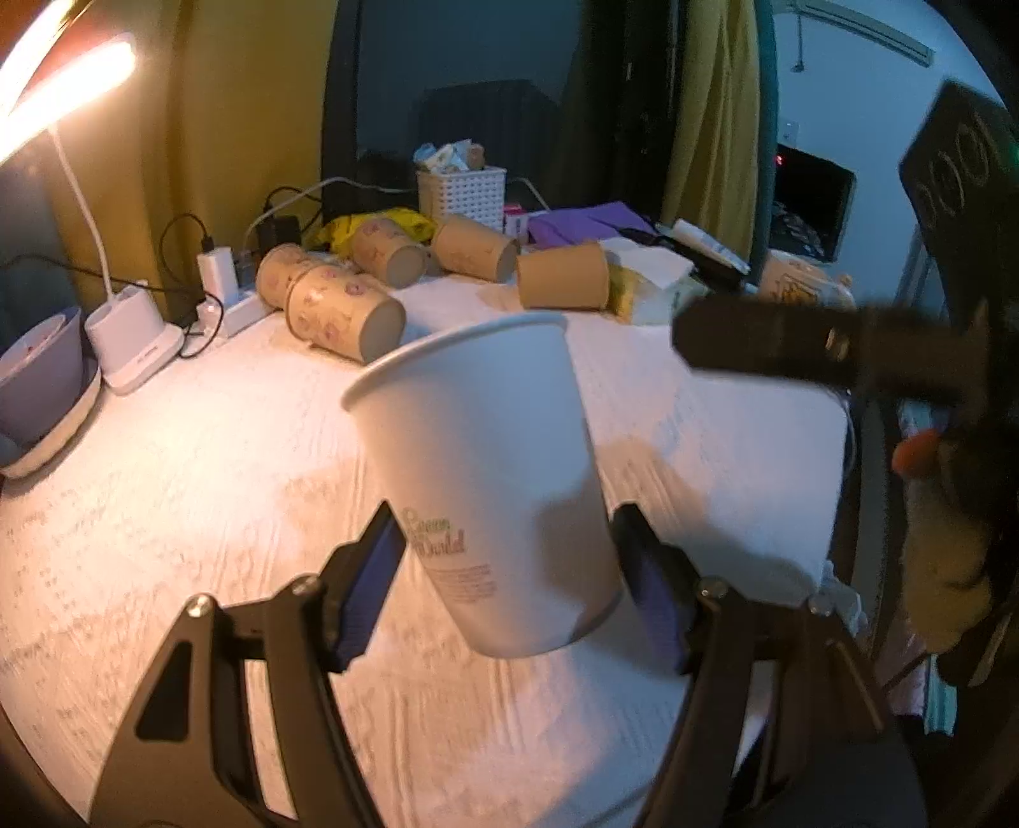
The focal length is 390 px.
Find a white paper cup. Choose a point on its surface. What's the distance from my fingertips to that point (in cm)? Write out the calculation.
Where the fingertips would meet: pixel (505, 514), depth ≈ 13.1 cm
White paper cup: pixel (472, 427), depth ≈ 8.7 cm
Ahead = object depth - fingertip depth = 8.7 - 13.1 = -4.4 cm
Right of the fingertips ≈ -0.7 cm
Down from the fingertips ≈ -3.2 cm
Straight-line distance = √(ahead² + right² + down²) = √((-4.4)² + (-0.7)² + (-3.2)²) = 5.5 cm
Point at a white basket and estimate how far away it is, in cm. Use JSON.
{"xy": [476, 193], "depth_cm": 46.4}
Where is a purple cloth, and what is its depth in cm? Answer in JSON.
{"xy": [560, 228], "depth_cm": 51.6}
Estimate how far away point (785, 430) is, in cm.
25.4
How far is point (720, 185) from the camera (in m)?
0.859
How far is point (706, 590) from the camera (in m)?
0.071
